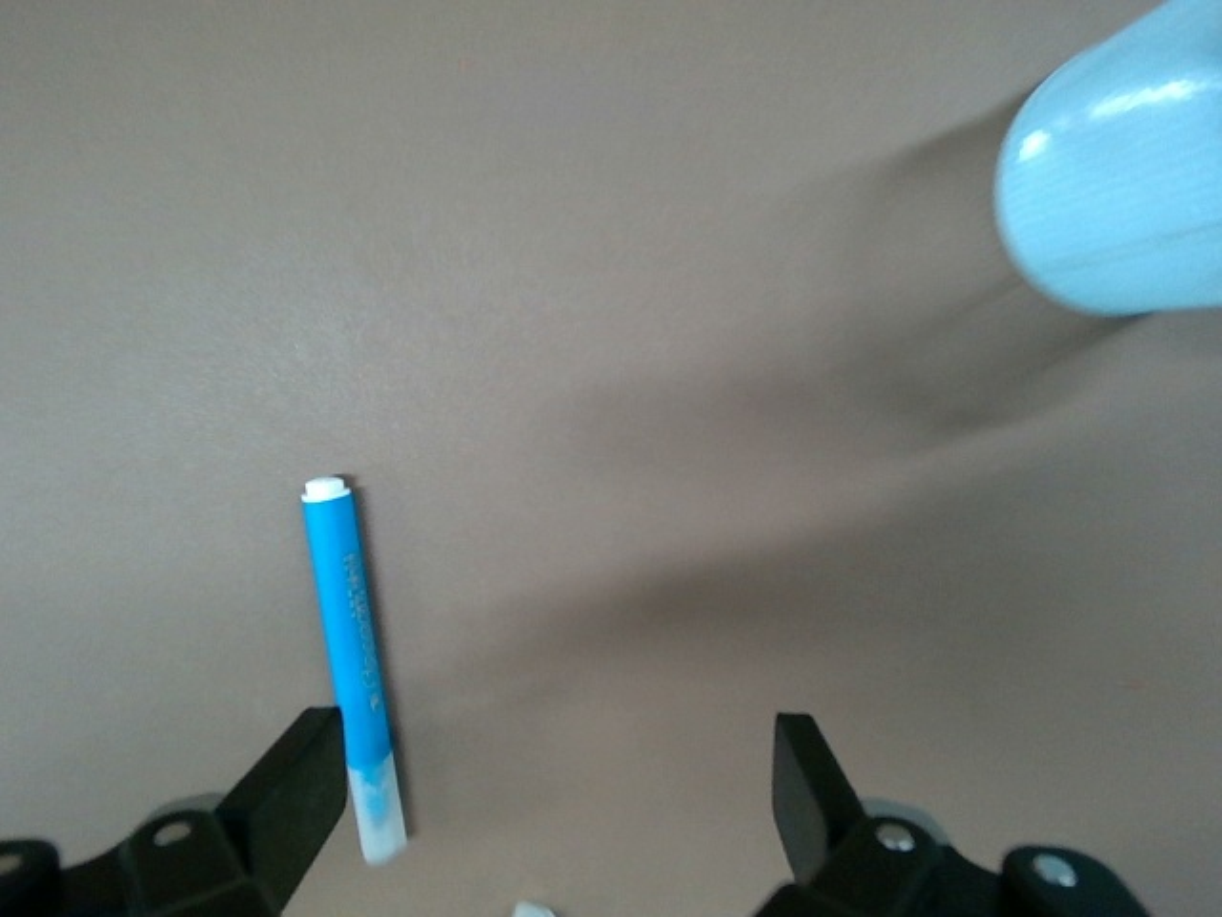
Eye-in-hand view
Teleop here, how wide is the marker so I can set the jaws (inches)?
0.6 inches
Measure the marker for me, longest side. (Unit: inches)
5.4 inches
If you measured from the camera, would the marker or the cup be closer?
The cup
